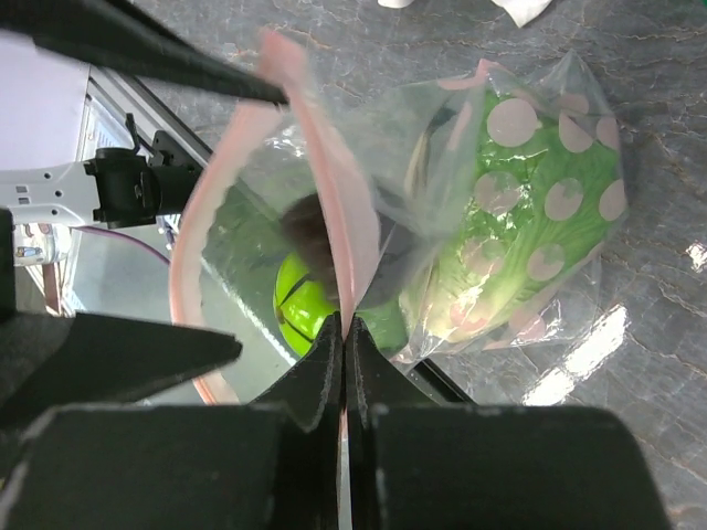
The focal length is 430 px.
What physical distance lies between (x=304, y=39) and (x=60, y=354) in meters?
0.398

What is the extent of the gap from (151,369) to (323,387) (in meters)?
0.081

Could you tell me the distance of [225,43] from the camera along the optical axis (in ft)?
1.644

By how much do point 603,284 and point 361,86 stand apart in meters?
0.270

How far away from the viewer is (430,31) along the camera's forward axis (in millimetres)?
359

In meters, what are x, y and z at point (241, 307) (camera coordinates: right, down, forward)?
(-0.144, 0.054, 0.568)

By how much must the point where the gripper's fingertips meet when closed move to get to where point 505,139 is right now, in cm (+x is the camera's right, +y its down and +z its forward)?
(7.8, -8.4, 6.5)

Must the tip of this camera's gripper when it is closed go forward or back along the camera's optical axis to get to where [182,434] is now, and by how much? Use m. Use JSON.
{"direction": "back", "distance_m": 0.116}

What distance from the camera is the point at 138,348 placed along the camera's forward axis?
0.484ft

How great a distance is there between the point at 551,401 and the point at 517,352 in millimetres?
47

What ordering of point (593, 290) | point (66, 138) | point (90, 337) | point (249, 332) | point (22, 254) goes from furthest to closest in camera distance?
point (22, 254) > point (66, 138) > point (249, 332) > point (593, 290) > point (90, 337)

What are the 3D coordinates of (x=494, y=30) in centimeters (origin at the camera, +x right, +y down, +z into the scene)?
(11.0, -18.2, 33.1)

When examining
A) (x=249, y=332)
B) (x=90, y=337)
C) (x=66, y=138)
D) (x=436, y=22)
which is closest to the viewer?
(x=90, y=337)

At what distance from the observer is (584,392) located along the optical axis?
341 mm

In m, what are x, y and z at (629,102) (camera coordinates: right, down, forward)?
(0.188, -0.111, 0.290)

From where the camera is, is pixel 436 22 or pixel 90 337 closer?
pixel 90 337

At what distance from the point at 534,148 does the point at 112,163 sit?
1.404 feet

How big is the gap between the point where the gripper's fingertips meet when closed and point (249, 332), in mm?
446

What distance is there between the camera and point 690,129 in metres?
0.274

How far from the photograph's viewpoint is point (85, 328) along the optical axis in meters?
0.149

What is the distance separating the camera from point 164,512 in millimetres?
30

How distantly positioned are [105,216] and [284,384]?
44.8 cm

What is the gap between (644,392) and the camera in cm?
31.6

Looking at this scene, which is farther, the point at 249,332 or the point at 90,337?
the point at 249,332

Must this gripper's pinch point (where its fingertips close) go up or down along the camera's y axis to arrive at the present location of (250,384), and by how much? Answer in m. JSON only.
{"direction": "down", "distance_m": 0.141}

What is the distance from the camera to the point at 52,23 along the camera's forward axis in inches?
3.40

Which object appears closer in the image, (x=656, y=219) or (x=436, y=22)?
(x=656, y=219)
